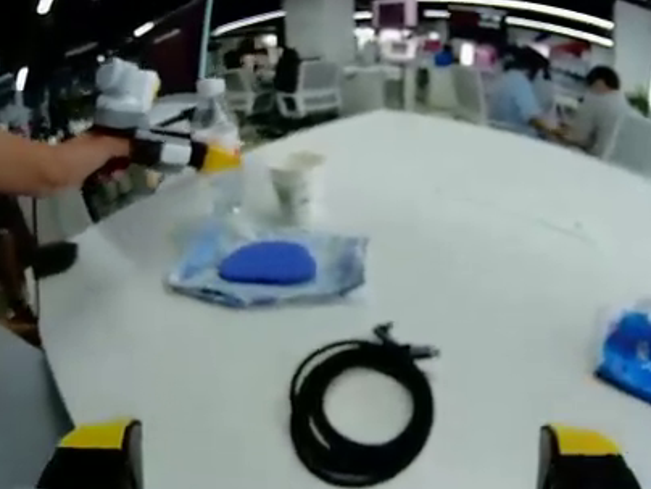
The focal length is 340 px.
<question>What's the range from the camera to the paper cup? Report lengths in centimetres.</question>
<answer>40.0 cm</answer>
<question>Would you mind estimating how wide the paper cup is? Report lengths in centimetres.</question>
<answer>5.7 cm</answer>
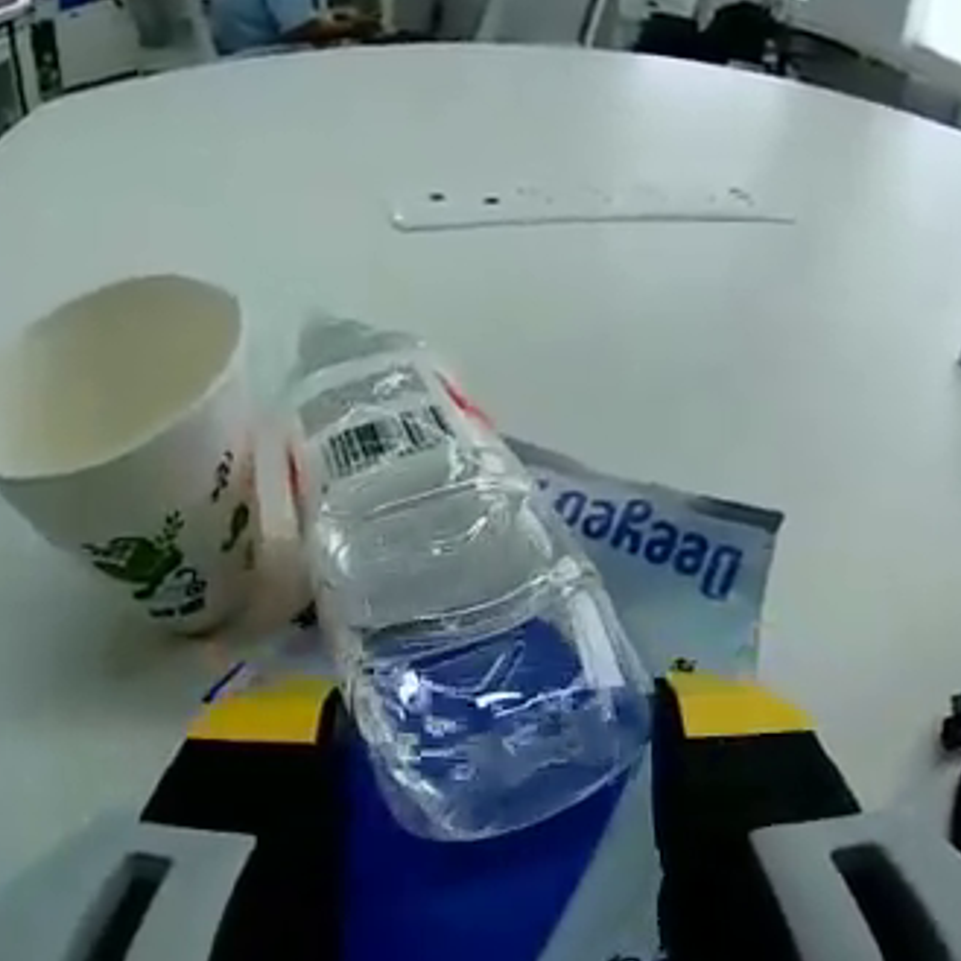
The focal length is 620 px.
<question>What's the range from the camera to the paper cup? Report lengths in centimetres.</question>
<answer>14.6 cm</answer>
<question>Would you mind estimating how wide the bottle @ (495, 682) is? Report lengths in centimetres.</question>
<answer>5.0 cm</answer>
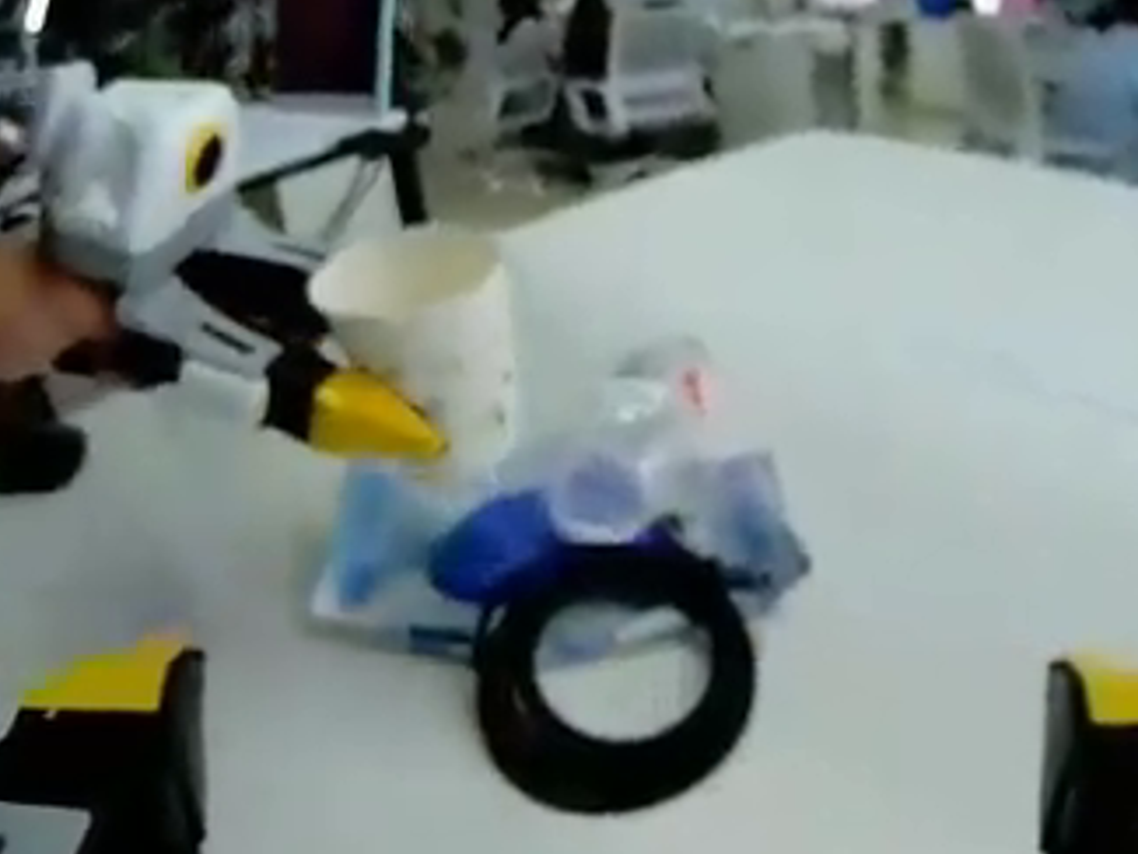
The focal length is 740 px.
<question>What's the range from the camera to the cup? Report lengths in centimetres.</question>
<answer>24.0 cm</answer>
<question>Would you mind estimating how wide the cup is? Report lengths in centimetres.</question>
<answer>5.3 cm</answer>
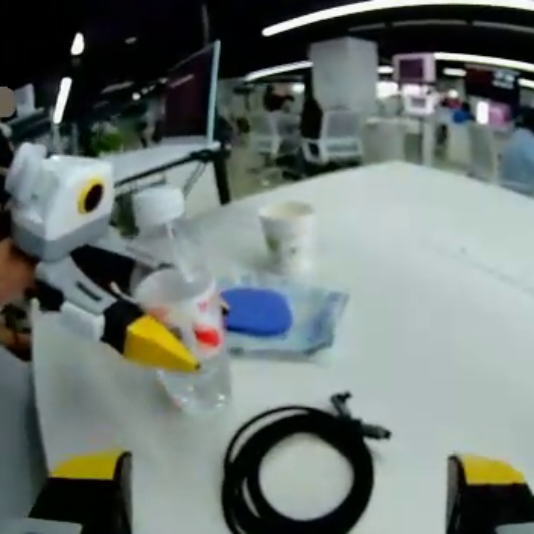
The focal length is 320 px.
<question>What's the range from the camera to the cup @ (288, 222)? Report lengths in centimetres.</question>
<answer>37.5 cm</answer>
